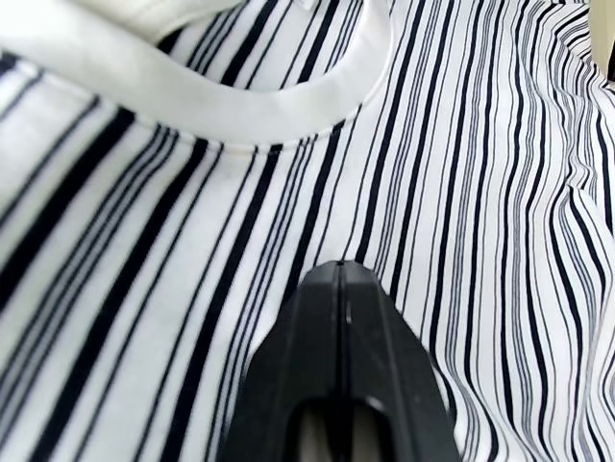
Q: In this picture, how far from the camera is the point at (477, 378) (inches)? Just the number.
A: 4.6
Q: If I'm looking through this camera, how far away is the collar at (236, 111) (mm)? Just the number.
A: 90
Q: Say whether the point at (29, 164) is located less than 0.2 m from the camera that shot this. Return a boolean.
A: true
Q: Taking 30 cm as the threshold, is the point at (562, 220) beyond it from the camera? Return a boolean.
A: false
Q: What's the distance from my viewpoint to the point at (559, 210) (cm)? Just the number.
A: 15.8
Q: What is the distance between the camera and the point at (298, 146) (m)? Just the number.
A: 0.100
